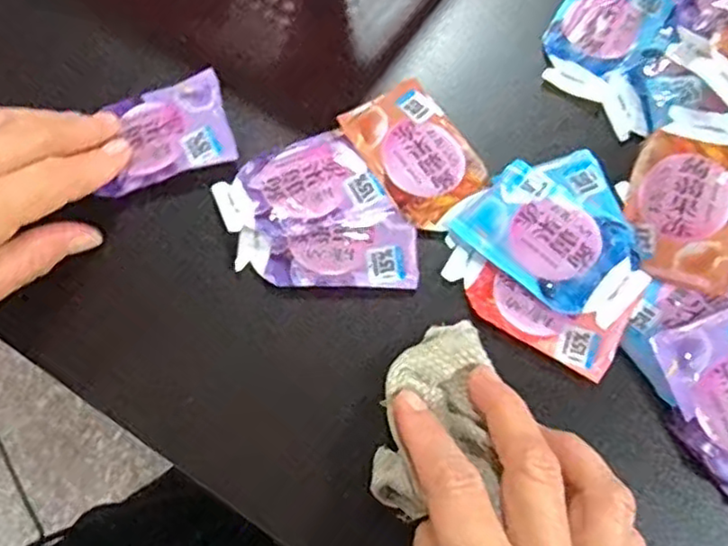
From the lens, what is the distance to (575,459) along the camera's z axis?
9.60 inches

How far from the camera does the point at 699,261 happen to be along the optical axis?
0.280 meters

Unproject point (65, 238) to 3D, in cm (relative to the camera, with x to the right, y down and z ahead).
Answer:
(-12.6, -1.5, 28.5)

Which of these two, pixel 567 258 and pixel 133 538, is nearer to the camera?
pixel 567 258

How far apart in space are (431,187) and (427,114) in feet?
0.124

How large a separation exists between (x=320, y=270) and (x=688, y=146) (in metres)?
0.169

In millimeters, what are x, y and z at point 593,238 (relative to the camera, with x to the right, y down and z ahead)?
(97, -15, 285)

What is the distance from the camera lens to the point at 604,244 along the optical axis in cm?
28.5

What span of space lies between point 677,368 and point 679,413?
0.058 ft

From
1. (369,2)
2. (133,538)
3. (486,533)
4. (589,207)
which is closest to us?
(486,533)

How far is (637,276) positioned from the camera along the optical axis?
11.01 inches

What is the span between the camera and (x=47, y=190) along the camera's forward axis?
262mm

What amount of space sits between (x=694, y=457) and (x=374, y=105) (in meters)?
0.202

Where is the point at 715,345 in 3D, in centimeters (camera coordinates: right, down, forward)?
(14.1, 2.9, 26.8)

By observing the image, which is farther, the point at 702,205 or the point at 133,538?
the point at 133,538

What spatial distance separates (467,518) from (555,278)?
0.108 meters

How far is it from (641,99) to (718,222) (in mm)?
69

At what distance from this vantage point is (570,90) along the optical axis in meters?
0.319

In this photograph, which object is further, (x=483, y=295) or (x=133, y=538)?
(x=133, y=538)

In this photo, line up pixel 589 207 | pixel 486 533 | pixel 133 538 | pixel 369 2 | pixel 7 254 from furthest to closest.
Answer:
pixel 133 538 > pixel 369 2 > pixel 589 207 > pixel 7 254 > pixel 486 533

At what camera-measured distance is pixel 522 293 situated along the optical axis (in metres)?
0.288

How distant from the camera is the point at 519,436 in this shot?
241 mm

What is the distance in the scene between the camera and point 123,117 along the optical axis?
1.040 ft
